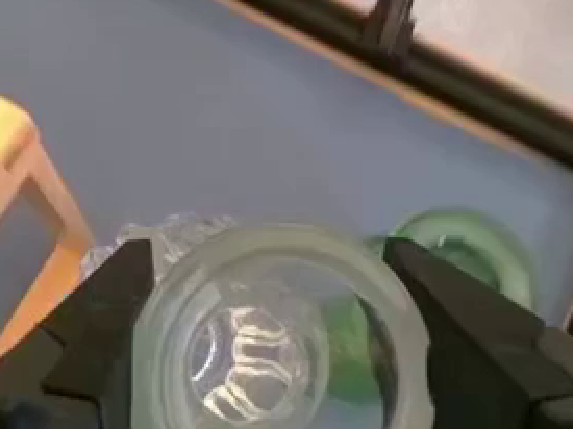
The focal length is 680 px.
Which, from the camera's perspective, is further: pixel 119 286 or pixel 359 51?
pixel 359 51

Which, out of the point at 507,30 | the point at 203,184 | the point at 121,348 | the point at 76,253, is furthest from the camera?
the point at 507,30

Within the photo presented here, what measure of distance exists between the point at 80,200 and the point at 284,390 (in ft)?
0.925

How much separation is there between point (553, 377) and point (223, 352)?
3.7cm

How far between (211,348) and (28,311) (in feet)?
0.868

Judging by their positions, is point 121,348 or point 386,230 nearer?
point 121,348

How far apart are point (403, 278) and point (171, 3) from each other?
327 millimetres

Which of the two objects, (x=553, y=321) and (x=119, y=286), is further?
(x=553, y=321)

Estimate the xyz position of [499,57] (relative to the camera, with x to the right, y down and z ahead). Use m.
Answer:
(0.406, -0.307, 1.361)

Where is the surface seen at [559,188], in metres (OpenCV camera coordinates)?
(0.144, -0.015, 0.385)

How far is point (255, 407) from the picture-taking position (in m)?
0.085

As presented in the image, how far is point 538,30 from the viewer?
1390mm

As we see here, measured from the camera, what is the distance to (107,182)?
0.352 metres

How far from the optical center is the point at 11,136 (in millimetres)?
183

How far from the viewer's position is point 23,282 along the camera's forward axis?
1.085 ft

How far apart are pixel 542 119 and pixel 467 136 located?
0.039 m

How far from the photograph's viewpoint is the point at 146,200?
35.2 centimetres

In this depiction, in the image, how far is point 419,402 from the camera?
93mm

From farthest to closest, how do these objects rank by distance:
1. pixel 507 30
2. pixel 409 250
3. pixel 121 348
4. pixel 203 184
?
pixel 507 30 → pixel 203 184 → pixel 409 250 → pixel 121 348

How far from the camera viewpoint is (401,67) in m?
0.379

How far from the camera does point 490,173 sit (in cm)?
38.2

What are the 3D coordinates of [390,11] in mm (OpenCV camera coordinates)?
(55, -109, 367)

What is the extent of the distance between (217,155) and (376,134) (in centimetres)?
8.8
